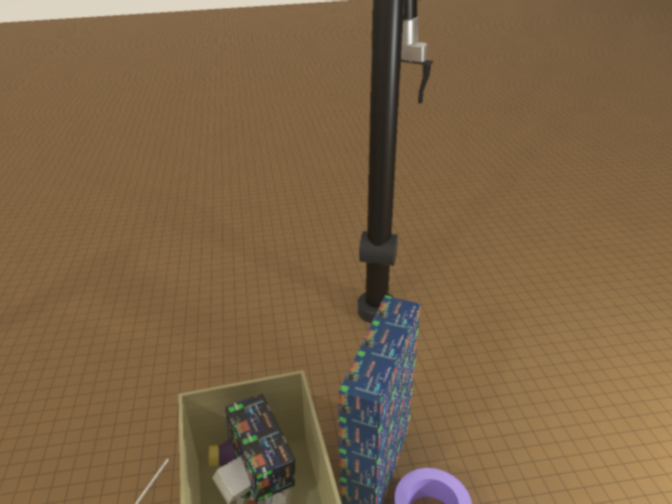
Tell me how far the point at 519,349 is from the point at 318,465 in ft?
1.765

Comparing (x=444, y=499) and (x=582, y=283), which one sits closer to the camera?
(x=444, y=499)

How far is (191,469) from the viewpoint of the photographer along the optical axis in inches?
32.07

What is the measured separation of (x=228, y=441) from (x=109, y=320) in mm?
550

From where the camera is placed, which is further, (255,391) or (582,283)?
(582,283)

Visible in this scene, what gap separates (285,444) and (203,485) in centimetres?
22.7

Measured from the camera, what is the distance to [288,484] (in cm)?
78.3

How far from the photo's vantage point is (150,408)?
3.382 feet

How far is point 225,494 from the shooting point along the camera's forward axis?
0.760 m

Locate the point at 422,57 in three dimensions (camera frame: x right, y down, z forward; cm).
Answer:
(20.0, -45.1, 127.1)

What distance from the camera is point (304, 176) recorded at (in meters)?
1.851

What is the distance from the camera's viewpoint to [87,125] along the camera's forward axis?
2.296 m

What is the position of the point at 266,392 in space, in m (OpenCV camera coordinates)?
(-0.113, 0.229, 0.881)

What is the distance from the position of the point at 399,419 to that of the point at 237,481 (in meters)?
0.264

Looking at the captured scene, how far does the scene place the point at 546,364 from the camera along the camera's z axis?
1.121 m

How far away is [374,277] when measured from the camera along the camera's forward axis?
1.173 meters

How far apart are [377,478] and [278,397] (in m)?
0.215

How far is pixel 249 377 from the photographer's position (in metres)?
1.095

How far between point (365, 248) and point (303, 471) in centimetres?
45.0

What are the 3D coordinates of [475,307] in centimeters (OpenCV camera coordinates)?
(32.2, 12.8, 127.1)
